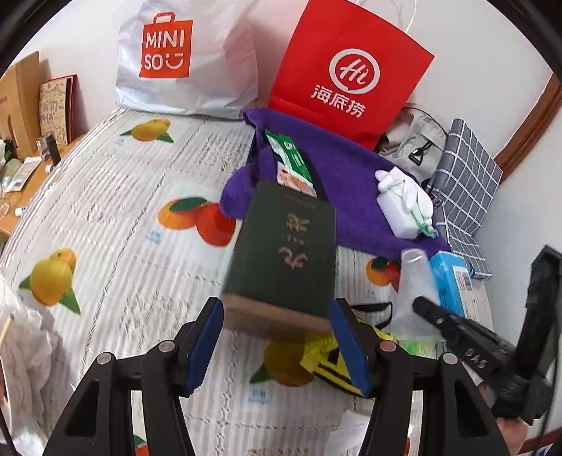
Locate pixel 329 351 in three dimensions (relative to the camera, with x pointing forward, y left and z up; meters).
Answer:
(0.166, -0.041, -0.103)

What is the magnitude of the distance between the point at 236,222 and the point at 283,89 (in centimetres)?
26.1

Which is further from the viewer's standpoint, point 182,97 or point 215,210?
point 182,97

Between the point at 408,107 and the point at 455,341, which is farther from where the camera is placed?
the point at 408,107

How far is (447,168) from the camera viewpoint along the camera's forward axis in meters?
0.337

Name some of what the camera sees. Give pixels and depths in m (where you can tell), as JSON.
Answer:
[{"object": "white shopping bag", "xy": [185, 53]}, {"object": "dark green book", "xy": [284, 258], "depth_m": 0.155}, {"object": "fruit-print bedspread", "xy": [116, 218], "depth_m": 0.186}, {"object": "red paper bag", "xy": [350, 67], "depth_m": 0.285}]

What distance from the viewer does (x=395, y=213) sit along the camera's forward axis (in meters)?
0.313

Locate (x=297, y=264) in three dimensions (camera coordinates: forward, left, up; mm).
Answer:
(156, -11, -26)

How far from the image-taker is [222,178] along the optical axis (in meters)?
0.263

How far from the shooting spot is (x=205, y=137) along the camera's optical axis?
300 mm

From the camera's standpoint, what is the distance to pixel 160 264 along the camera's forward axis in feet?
0.590

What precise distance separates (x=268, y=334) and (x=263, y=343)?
0.022 metres

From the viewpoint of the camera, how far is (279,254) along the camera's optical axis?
0.511 feet

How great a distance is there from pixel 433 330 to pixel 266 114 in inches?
14.33

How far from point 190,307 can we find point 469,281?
0.371 meters

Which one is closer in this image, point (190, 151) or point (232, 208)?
point (232, 208)

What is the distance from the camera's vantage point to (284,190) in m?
0.194

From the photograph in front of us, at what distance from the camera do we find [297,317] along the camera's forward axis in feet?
0.441
